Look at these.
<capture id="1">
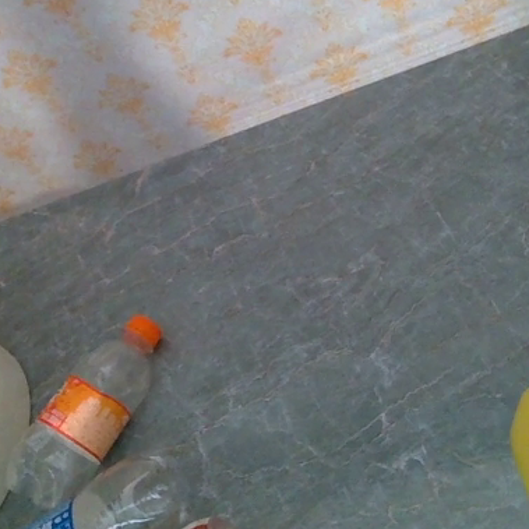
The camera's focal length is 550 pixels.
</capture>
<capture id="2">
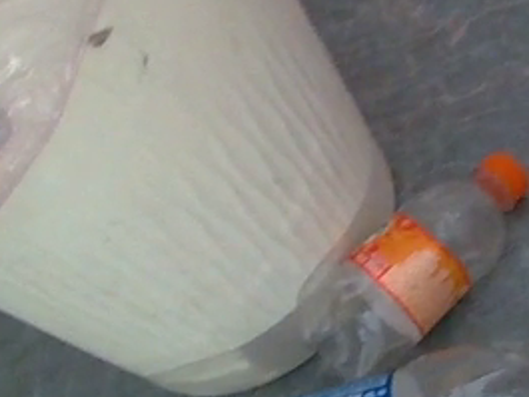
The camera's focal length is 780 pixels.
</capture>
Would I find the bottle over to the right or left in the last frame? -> right
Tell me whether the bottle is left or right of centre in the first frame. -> left
